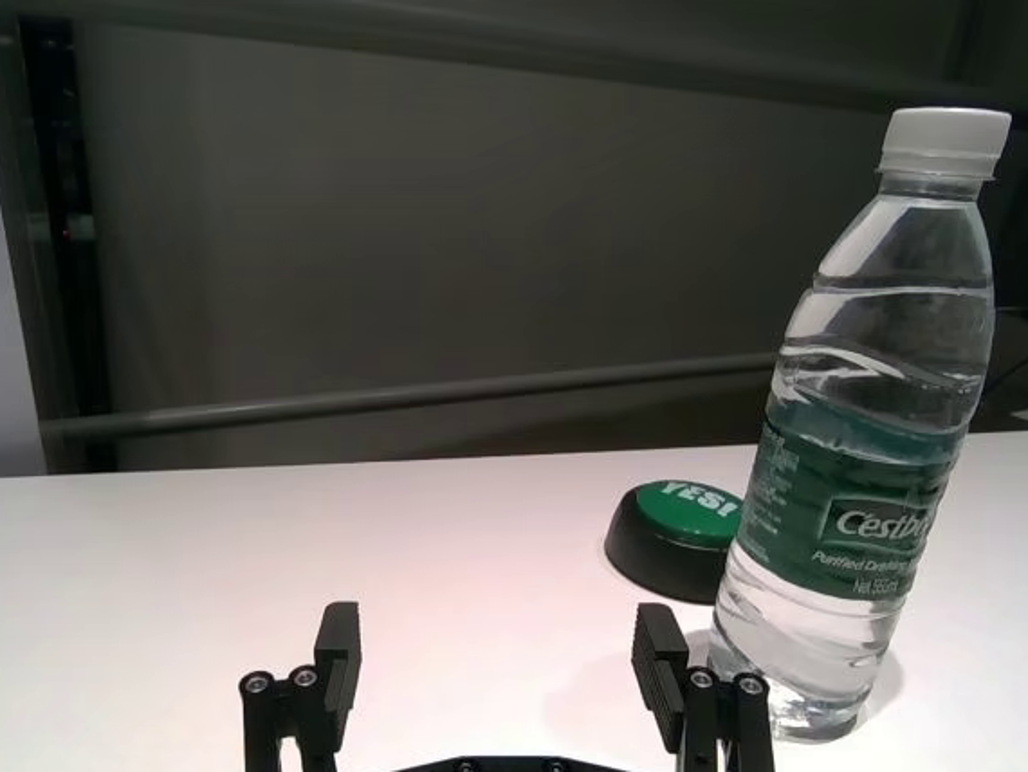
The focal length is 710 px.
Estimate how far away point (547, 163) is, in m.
0.936
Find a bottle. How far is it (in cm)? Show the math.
Pixel: (882, 365)
Opposite edges: (787, 736), (947, 109)
Size in pixels = √((947 − 787)² + (736 − 109)²) = 647 px
Real size ≈ 22.6 cm
Depth = focal length × real size ÷ size in pixels = 710 × 22.6 ÷ 647 = 24.8 cm
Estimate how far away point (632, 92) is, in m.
0.942
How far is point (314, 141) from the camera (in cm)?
82.0
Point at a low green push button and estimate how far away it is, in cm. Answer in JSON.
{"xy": [673, 527], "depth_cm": 36.3}
